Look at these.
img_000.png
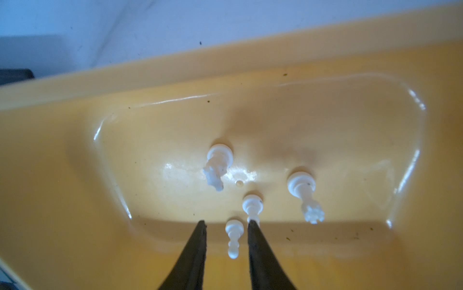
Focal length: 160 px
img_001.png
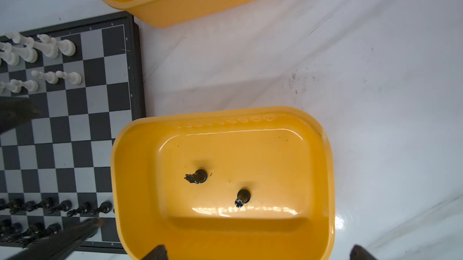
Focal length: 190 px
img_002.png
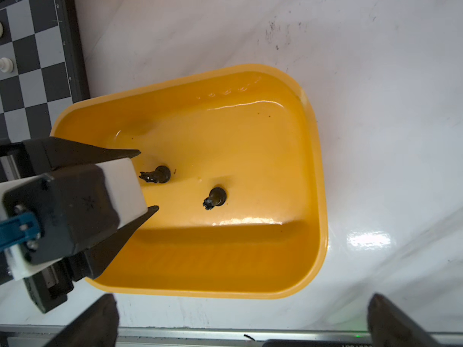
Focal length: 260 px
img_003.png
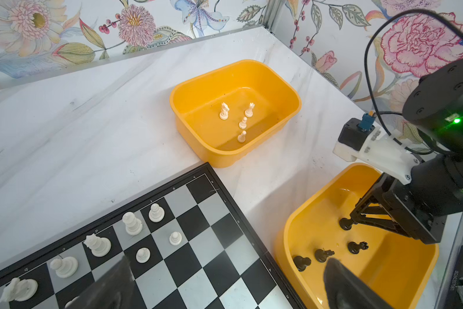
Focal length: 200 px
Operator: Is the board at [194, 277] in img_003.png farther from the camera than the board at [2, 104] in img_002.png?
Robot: No
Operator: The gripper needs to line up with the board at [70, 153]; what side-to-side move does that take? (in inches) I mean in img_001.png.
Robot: 10.9 inches to the left
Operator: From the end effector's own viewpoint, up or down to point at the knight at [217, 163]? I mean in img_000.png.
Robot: Up
